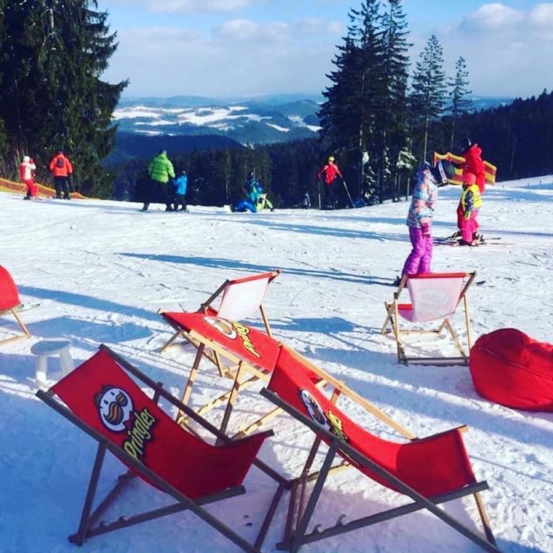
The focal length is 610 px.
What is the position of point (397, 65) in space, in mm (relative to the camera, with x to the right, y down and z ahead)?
(7130, -12400, 35938)

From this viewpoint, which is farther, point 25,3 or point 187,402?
point 25,3

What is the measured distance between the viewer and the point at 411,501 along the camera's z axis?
339 centimetres

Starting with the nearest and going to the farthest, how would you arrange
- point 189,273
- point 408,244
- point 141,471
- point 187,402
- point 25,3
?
1. point 141,471
2. point 187,402
3. point 189,273
4. point 408,244
5. point 25,3

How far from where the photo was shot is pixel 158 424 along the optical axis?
326 centimetres

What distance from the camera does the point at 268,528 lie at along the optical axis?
3043mm

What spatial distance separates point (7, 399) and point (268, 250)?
666 centimetres

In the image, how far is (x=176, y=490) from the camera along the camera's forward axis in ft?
8.87

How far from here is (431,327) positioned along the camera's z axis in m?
6.12

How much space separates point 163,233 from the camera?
12.3 m

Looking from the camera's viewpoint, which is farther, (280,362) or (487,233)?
(487,233)

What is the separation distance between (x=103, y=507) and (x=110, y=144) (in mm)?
28310

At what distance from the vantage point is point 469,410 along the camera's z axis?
4.39 metres

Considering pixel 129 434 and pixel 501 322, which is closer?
pixel 129 434

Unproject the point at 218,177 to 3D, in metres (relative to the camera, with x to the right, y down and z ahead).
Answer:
(-6.45, -11.02, 67.94)

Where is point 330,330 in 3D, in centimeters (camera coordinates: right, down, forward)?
(54, 54, 616)

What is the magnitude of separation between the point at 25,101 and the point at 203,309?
24791 mm

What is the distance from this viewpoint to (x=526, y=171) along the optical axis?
200 ft

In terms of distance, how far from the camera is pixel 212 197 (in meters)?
69.3

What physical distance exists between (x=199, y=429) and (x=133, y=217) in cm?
1054

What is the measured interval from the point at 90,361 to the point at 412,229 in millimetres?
4790

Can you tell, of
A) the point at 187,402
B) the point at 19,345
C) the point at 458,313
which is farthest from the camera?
the point at 458,313

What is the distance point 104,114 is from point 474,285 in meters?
24.8
